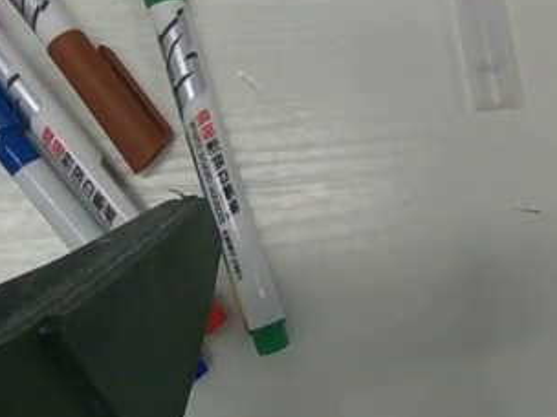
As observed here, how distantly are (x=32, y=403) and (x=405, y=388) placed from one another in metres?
0.15

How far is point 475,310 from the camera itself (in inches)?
8.90

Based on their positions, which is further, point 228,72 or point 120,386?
point 228,72

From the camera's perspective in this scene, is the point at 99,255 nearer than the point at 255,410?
Yes

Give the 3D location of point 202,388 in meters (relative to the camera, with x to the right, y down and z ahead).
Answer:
(-0.019, 0.048, 0.225)

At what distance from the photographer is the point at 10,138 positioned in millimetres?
220

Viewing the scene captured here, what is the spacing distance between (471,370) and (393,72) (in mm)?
89

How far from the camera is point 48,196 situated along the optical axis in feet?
0.72

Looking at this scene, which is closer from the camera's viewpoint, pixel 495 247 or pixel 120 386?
pixel 120 386

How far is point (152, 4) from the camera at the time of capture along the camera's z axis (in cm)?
22.3

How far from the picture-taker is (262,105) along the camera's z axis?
0.23 meters

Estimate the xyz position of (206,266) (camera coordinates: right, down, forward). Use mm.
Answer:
(-12, 10, 151)

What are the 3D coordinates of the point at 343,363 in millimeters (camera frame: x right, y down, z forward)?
(19, 42, 225)

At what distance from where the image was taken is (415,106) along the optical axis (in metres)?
0.23

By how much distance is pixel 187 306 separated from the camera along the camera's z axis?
0.14 m

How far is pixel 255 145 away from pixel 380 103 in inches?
1.48

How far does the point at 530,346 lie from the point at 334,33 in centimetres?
10.7

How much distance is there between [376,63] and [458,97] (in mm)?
27

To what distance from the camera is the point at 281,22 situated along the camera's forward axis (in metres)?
0.23

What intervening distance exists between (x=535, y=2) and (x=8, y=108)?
0.15 m

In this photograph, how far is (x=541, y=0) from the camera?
0.757ft
